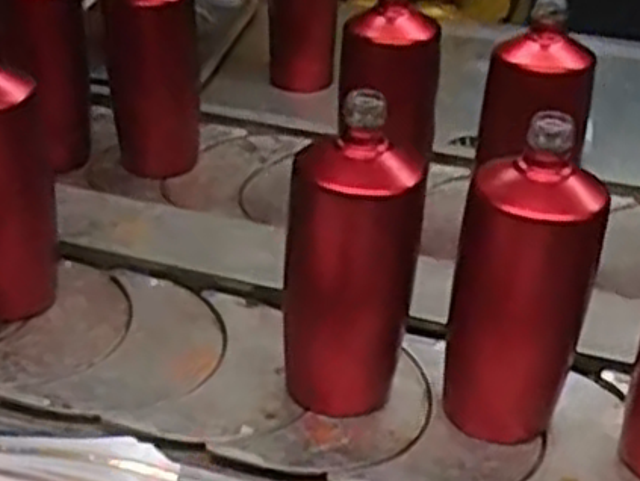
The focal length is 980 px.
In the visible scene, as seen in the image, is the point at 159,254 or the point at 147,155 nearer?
the point at 159,254

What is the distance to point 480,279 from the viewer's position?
0.60 meters

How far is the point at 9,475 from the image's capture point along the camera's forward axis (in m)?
0.53

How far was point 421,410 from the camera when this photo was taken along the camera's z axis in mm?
662

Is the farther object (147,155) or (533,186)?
(147,155)

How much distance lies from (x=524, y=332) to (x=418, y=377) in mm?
113

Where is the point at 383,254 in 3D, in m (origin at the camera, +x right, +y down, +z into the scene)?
(0.038, 0.009, 0.598)

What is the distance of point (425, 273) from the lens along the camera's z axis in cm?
77.1

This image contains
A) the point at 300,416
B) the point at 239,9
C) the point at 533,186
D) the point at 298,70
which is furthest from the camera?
the point at 239,9

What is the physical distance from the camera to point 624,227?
0.89 meters

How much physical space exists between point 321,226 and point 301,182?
0.100ft

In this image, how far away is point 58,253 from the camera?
78.0 cm

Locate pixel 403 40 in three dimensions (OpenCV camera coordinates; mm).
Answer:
(65, -157, 794)

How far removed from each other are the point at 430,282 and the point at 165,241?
0.22 m

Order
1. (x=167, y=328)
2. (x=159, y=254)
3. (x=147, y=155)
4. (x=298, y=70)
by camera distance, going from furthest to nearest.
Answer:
(x=298, y=70) → (x=147, y=155) → (x=159, y=254) → (x=167, y=328)

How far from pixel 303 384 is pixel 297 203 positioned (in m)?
0.13

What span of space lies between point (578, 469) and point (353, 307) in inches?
6.86

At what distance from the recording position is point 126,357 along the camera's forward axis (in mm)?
689

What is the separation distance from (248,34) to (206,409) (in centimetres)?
81.0

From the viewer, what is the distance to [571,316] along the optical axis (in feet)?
1.98

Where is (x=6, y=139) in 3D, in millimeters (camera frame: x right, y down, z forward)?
(-217, -69, 681)

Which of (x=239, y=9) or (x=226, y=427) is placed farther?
(x=239, y=9)

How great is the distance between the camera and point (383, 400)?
0.66 metres
